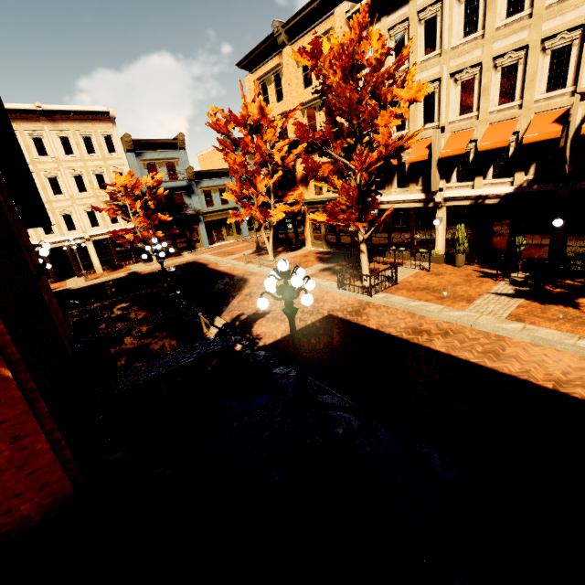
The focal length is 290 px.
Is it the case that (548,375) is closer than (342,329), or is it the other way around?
(548,375)

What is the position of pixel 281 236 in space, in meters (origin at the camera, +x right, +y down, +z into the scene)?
(-1.08, -5.33, 27.73)

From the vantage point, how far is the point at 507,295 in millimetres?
11320

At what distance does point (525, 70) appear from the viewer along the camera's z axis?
11.7 metres

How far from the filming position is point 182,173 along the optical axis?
29969mm

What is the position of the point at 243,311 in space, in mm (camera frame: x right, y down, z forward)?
(-2329, 892, 13930)

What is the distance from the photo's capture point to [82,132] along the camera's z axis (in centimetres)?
2483

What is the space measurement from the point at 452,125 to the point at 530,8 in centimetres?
429

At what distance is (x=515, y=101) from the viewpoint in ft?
39.9

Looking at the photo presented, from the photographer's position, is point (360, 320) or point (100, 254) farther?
point (100, 254)

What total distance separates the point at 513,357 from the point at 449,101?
12.6 meters

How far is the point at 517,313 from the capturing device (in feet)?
32.7

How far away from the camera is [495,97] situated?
12664 mm

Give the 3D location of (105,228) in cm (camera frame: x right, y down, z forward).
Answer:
(-1725, -595, 2700)

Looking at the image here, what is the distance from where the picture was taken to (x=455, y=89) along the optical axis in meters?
13.7

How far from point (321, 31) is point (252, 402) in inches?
846

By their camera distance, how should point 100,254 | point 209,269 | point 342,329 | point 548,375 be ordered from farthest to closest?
point 100,254 → point 209,269 → point 342,329 → point 548,375

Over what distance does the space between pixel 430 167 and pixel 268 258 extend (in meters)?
12.9

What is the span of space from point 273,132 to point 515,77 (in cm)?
1211

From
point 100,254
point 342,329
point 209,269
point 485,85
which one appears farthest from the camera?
point 100,254

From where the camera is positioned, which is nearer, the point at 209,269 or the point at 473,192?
the point at 473,192

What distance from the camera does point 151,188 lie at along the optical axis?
2738 cm

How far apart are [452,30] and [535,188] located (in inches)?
316
